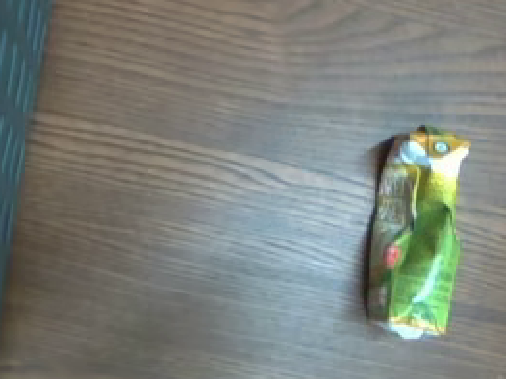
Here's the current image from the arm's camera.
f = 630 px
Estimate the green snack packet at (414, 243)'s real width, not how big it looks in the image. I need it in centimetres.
Approximately 5.5 centimetres
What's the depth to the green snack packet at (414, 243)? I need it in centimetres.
Approximately 39.3 centimetres
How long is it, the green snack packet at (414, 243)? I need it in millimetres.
Approximately 137 millimetres
